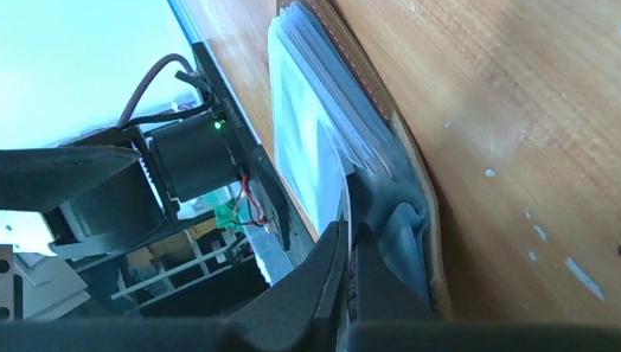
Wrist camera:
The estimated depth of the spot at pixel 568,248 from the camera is 84 millimeters.
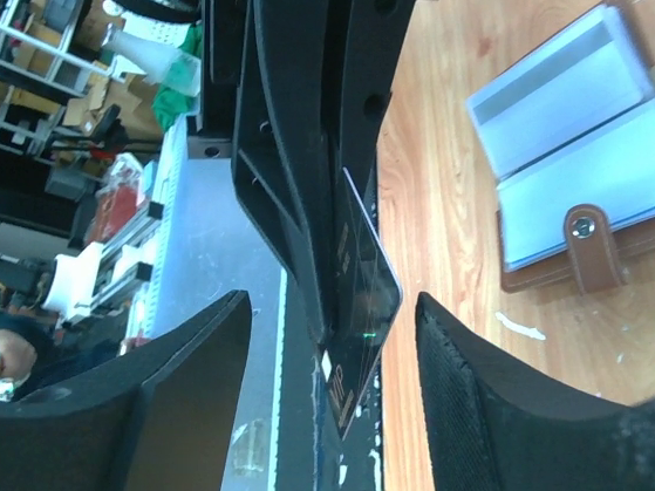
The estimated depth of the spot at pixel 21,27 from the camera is 3903 millimeters.
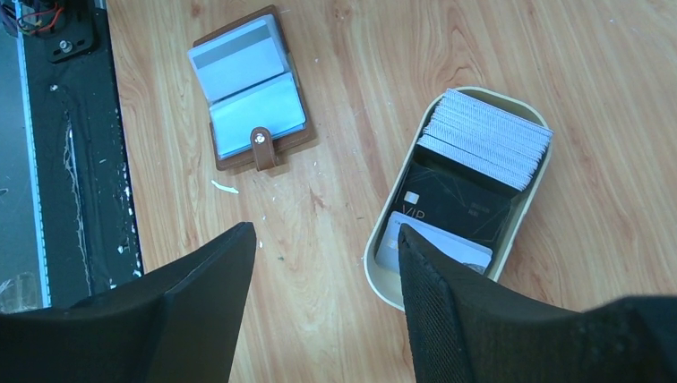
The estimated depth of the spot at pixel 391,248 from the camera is 334 millimeters.
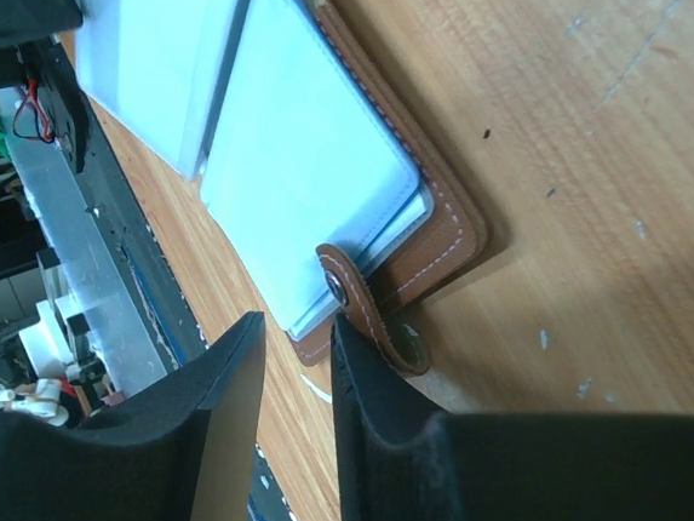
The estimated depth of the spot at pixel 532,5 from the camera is 78 millimeters.
